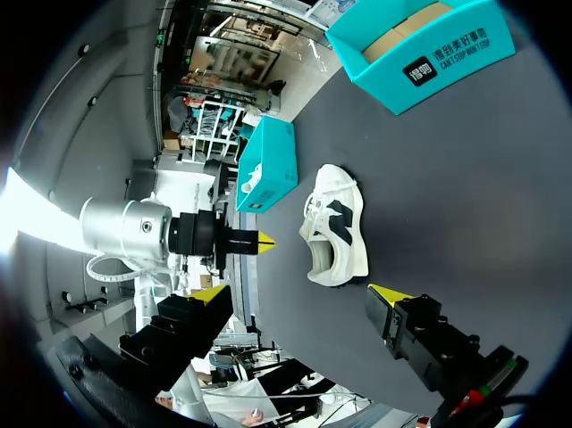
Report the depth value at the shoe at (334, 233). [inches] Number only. 14.3
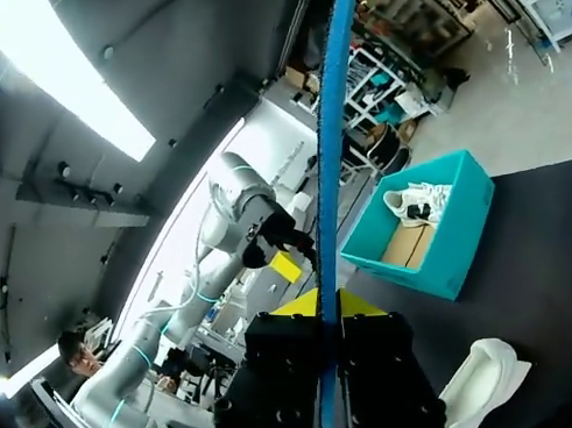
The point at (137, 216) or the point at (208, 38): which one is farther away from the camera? point at (137, 216)
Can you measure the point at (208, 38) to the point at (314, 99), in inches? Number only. 103.6
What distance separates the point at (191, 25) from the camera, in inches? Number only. 93.3
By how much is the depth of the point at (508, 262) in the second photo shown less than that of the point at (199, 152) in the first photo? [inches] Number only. 162.0
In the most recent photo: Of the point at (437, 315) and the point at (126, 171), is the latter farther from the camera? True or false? True
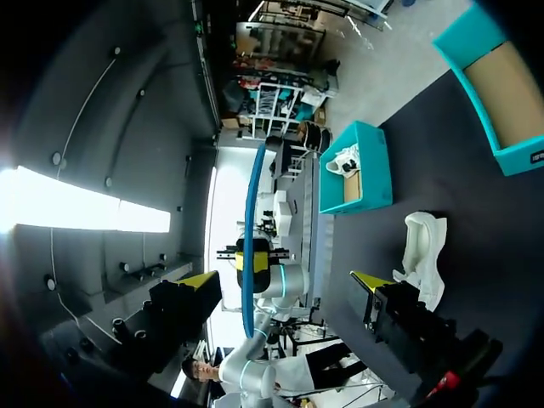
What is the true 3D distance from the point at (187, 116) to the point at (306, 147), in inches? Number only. 150.9
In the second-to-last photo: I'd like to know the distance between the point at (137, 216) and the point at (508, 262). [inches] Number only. 192.1
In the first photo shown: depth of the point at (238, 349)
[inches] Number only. 77.9
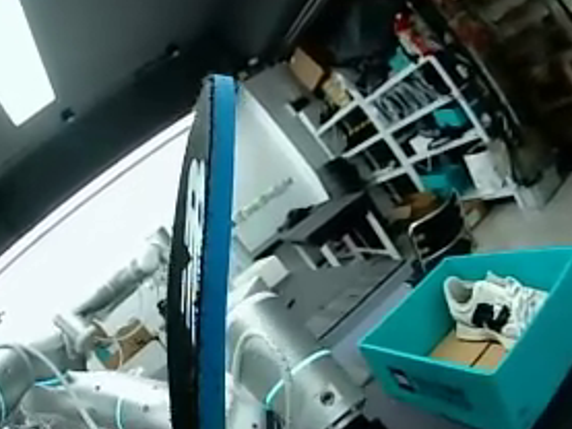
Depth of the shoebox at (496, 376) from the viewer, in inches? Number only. 19.0
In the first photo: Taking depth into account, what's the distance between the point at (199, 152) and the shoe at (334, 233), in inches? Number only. 208.8
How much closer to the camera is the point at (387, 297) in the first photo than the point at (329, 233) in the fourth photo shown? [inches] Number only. 142.9
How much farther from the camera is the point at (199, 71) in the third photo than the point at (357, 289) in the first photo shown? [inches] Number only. 81.5
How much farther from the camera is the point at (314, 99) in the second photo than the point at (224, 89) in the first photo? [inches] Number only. 90.9
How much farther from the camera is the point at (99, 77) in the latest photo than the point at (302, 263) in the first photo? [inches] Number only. 149.7
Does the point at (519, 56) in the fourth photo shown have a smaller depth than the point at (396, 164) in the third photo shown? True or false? False
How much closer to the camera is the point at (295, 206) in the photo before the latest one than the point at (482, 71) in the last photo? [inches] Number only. 37.4
